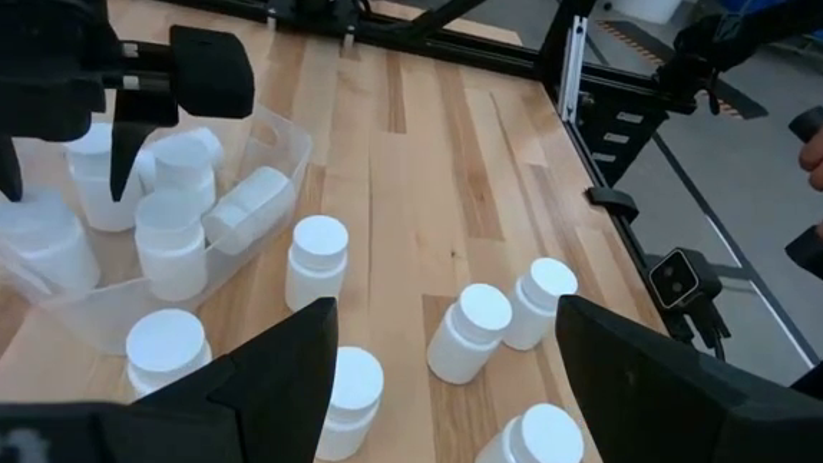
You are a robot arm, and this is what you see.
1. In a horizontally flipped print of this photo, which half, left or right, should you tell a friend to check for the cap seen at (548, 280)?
left
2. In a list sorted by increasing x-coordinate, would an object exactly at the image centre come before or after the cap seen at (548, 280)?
before
